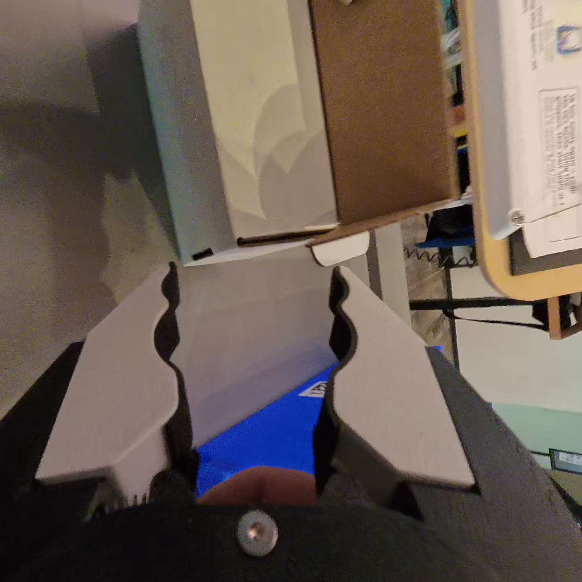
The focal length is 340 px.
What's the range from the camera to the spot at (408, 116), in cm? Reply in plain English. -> It's about 13 cm away.
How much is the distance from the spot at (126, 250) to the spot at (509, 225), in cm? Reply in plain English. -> Roughly 30 cm.
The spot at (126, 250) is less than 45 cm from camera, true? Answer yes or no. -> yes
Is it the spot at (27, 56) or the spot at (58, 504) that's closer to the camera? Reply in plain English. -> It's the spot at (58, 504).
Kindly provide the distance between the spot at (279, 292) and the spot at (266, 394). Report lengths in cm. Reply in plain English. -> Best guess: 9 cm.
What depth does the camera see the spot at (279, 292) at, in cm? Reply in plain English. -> The depth is 32 cm.
